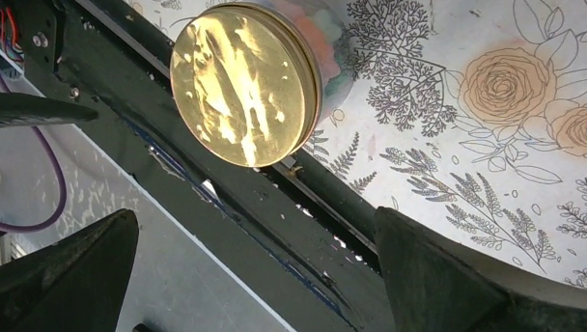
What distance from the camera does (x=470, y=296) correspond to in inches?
3.36

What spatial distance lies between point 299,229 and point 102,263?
0.219 m

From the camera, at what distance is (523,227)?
9.42 inches

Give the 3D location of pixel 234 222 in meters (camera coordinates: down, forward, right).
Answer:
(0.048, 0.353, -0.051)

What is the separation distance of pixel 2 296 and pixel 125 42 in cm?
31.0

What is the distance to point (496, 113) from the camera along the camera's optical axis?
219 millimetres

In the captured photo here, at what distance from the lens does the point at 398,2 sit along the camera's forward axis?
21.7 cm

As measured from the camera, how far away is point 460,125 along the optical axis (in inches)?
9.09

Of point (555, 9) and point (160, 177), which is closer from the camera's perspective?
point (555, 9)

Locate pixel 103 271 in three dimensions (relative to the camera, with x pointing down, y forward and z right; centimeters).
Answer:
(3.0, 11.3, -5.4)

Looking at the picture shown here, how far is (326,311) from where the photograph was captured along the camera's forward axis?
0.344m

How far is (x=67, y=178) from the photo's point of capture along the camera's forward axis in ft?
1.546

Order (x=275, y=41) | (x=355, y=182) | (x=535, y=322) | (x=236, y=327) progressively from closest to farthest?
(x=535, y=322), (x=275, y=41), (x=355, y=182), (x=236, y=327)

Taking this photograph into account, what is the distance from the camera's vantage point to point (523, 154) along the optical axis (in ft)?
0.730

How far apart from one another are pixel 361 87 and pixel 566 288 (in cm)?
18.0

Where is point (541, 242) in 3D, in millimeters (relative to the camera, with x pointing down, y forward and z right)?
(42, 239, 134)

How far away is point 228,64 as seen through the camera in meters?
0.202

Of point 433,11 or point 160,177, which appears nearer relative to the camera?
point 433,11

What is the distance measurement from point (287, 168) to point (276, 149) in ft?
0.369

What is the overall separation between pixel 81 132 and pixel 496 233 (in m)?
0.381

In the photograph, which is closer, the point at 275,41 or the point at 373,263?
the point at 275,41

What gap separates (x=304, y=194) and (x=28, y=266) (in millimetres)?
243

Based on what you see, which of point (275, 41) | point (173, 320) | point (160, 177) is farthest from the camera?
point (173, 320)
